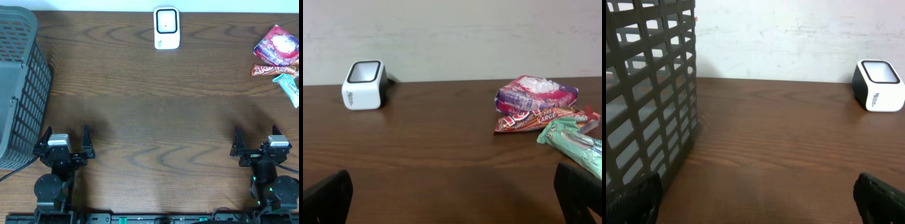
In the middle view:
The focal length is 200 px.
What's the left-right separation from the fingertips to the teal packet at x=585, y=146, in m? Use signs: + is right.

0.193

Along the approach vector, what's the offset from the TCP to the red-orange bar at x=543, y=118, in m?

0.241

Say how far the tool tip is from the white barcode scanner at x=364, y=84. In m, please.

0.423

would 0.09m of forward travel leave the gripper short of the teal packet at x=585, y=146

yes

How far to the side of the end effector does the red-orange bar at x=543, y=118 lie, in m? Count right as positive.

0.164

How far are you from the pink bag at x=536, y=93? Measure from the fingertips. In m, please.

0.339

